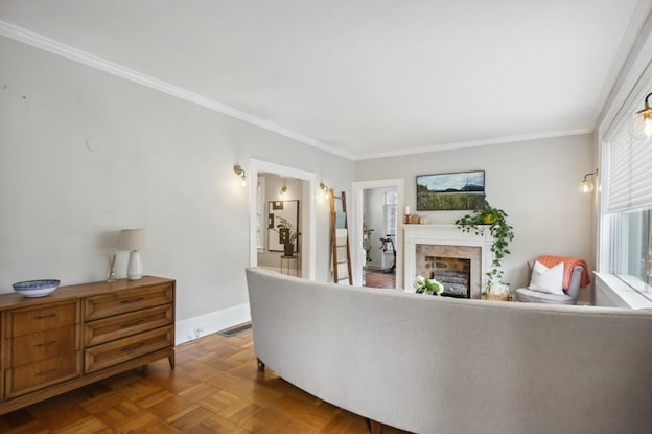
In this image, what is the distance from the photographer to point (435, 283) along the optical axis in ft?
9.17

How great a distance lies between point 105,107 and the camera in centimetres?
275

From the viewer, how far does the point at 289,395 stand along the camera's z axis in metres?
2.28

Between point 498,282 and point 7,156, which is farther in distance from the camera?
point 498,282

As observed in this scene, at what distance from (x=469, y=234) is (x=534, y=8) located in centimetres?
356

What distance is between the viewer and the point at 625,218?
310 centimetres

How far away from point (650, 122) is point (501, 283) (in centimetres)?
367

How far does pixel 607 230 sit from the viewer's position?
3.59 metres

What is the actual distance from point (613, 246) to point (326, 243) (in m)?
3.75

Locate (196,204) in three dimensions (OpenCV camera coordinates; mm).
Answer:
(-1382, -134, 3476)

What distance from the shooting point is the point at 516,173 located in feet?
15.8

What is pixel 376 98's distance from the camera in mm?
3443

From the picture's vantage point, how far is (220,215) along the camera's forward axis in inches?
147

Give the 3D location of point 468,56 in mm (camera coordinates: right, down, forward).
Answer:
(1114, -1249, 2543)

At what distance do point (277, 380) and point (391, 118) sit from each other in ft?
10.4

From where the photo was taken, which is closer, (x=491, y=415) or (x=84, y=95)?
(x=491, y=415)

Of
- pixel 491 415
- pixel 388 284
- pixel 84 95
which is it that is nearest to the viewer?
pixel 491 415

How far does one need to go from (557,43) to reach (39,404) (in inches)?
172

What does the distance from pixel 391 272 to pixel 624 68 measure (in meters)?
6.57

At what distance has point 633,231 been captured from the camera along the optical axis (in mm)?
2833

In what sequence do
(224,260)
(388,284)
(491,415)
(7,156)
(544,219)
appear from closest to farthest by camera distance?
(491,415) < (7,156) < (224,260) < (544,219) < (388,284)

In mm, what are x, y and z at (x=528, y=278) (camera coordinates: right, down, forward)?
(2890, 882, 4659)

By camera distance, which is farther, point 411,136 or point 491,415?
point 411,136
